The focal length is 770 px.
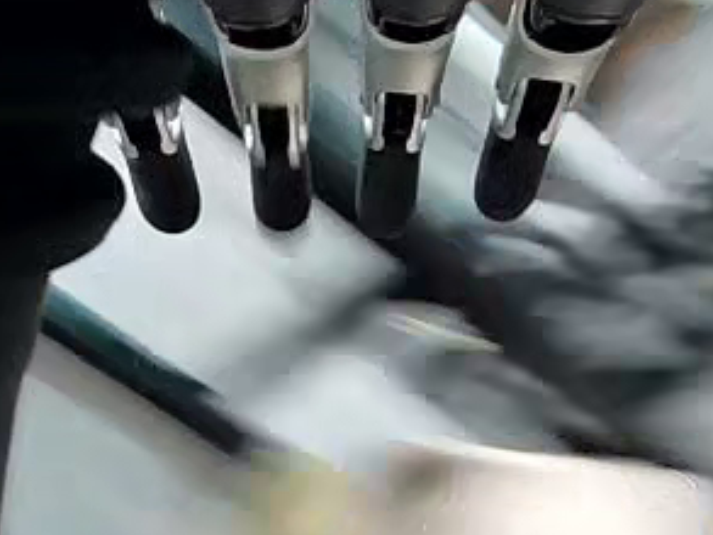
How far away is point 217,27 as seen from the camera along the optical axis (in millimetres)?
136

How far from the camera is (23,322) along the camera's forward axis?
0.065m

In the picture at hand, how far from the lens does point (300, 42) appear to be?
0.141 metres

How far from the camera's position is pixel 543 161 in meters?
0.165
